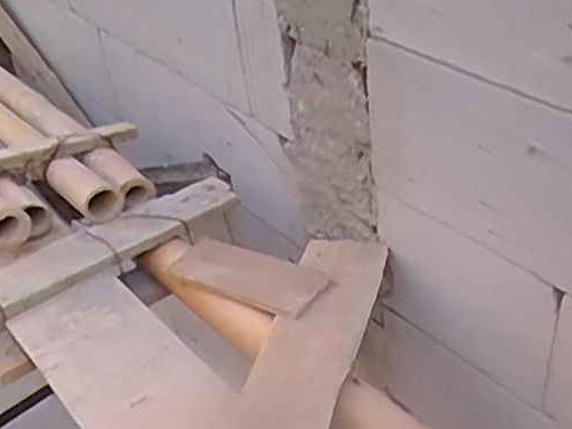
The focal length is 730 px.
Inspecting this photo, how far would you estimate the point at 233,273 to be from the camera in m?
0.94

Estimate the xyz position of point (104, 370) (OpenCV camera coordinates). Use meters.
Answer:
(-0.196, 0.171, 0.817)

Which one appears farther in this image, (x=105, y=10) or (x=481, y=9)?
(x=105, y=10)

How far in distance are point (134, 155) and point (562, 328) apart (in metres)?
1.01

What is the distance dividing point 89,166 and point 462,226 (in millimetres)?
585

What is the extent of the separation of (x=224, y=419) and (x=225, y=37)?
0.57 m

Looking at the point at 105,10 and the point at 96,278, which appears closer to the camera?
the point at 96,278

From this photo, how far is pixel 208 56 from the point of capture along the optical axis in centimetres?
114.0

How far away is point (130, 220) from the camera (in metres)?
1.03

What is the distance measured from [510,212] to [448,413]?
0.39 metres

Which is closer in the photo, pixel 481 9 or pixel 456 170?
pixel 481 9

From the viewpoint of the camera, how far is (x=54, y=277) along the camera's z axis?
3.050 feet

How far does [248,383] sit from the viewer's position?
0.76 meters

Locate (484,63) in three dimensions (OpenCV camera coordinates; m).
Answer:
(0.194, -0.147, 0.708)

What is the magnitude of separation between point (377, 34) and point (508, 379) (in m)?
0.44

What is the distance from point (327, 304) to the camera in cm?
85.7

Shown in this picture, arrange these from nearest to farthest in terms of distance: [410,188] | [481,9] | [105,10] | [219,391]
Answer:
[481,9]
[219,391]
[410,188]
[105,10]

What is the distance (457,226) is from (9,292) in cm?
53.2

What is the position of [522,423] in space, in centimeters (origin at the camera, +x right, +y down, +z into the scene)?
(29.7, 26.4, 88.1)

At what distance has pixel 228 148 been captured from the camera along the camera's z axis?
1.21 meters

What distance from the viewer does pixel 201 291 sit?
36.96 inches

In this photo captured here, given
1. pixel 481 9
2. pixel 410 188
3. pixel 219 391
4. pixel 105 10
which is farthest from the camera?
pixel 105 10

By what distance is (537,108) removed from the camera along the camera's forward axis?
67.0cm
